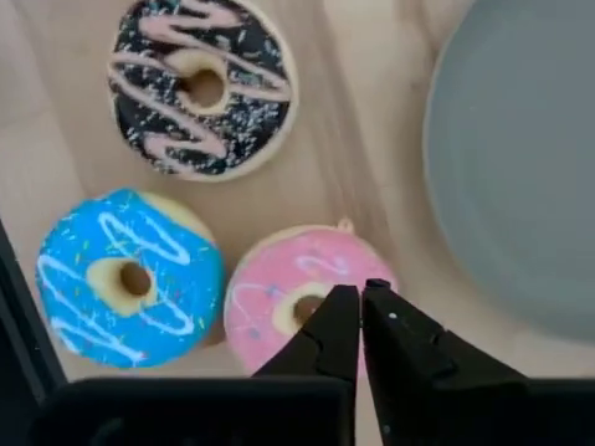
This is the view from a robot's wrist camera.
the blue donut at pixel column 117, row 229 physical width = 3 inches
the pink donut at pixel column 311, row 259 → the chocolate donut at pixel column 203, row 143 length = 3 inches
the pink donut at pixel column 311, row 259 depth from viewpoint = 7 inches
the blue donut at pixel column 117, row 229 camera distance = 7 inches
